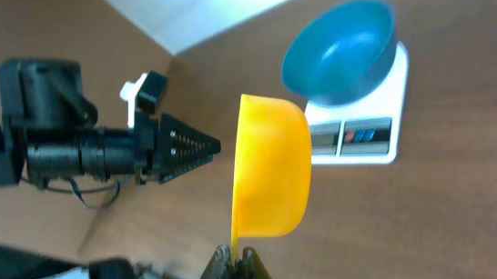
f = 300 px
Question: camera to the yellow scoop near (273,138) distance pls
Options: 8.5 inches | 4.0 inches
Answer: 4.0 inches

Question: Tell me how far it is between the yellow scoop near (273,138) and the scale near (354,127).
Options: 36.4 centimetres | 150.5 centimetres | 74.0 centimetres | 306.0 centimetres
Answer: 36.4 centimetres

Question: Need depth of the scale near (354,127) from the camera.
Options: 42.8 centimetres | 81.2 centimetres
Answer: 42.8 centimetres

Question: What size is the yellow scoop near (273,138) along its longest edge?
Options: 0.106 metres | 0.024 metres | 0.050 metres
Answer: 0.050 metres

